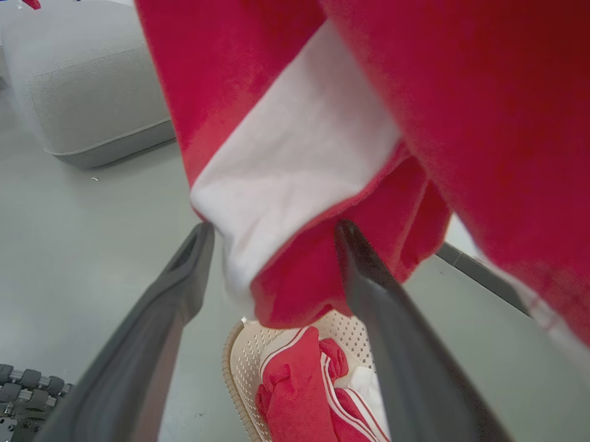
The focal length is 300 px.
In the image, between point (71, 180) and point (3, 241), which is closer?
point (3, 241)

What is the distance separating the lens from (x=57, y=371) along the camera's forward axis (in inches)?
14.72

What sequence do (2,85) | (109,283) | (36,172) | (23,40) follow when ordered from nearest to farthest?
(109,283)
(23,40)
(36,172)
(2,85)

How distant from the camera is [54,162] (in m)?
0.77

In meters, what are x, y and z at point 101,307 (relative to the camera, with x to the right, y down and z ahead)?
(-0.312, 0.142, 0.454)

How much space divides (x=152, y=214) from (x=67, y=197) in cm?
24.2

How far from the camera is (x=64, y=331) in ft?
1.38

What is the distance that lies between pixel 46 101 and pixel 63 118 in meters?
0.04

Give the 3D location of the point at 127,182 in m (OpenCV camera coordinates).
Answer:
(-0.420, -0.098, 0.717)

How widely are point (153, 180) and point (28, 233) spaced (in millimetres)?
292

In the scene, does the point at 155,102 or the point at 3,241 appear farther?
the point at 155,102

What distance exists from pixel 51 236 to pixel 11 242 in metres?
0.08

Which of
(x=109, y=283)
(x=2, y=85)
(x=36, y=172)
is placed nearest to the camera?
(x=109, y=283)

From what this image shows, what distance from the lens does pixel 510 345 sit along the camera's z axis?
1.498 ft

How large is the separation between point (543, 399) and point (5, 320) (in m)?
0.81

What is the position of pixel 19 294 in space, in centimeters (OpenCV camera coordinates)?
(-48.0, 13.0, 46.6)

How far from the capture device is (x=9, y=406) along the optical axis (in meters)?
0.25

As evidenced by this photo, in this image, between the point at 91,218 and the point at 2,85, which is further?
the point at 2,85

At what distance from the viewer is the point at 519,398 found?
428mm

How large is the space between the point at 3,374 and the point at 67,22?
733 mm

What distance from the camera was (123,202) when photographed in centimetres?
66.0

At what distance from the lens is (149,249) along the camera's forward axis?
21.26 inches

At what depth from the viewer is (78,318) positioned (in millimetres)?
438
